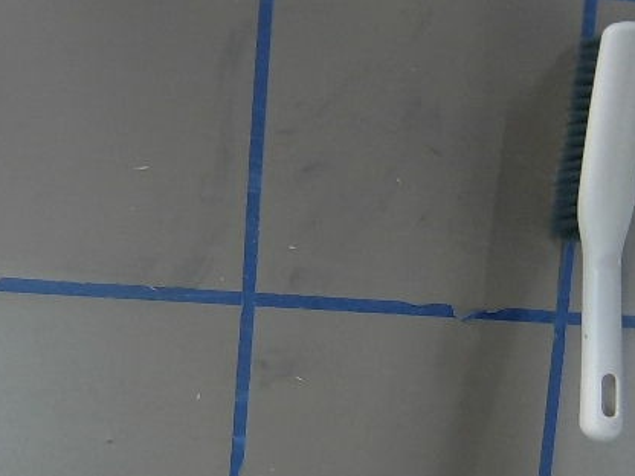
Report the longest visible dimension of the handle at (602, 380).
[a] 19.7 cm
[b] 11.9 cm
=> [b] 11.9 cm
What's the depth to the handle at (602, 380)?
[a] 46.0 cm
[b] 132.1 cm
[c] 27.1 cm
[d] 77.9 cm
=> [a] 46.0 cm
